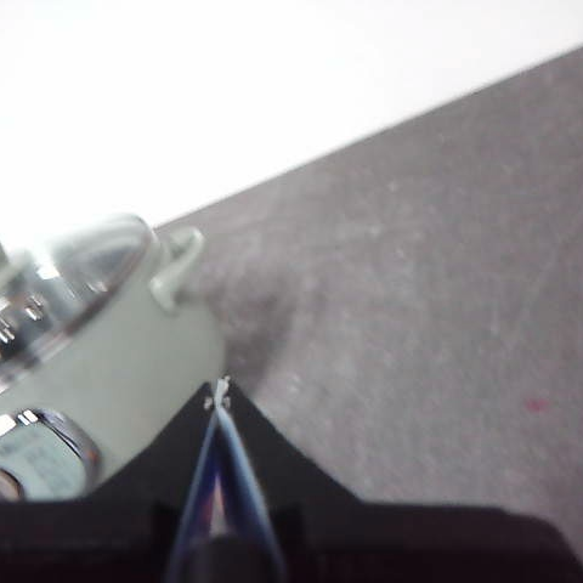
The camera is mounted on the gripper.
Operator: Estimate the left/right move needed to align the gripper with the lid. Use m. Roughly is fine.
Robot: Left by 0.14 m
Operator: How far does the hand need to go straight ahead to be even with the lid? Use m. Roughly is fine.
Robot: 0.27 m
